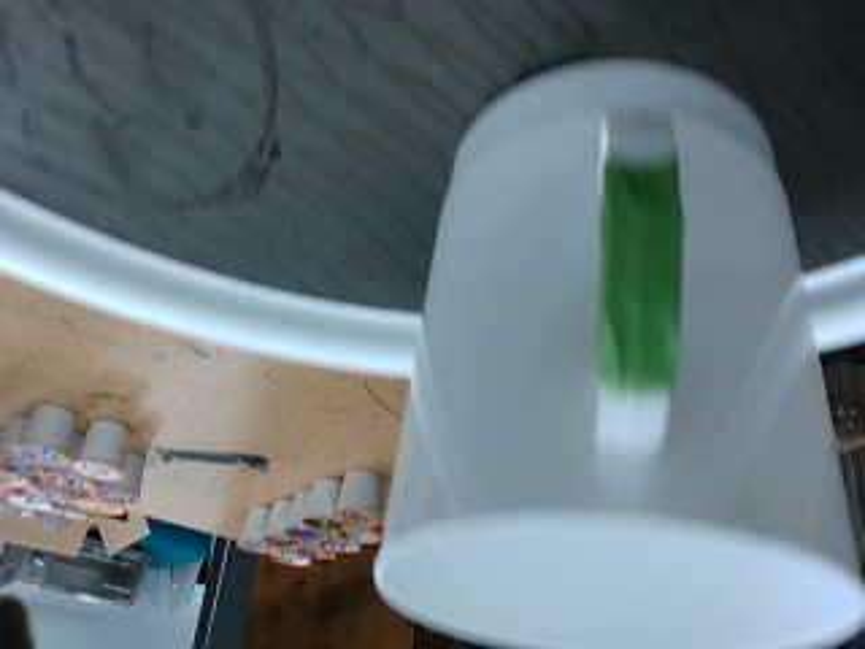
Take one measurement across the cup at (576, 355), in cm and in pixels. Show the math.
True span ≈ 6.2 cm
Edges: (417, 355), (814, 355)
Span in pixels = 814 - 417 = 397 px
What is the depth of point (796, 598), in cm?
11.8
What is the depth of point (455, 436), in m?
0.12
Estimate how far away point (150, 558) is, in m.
2.93
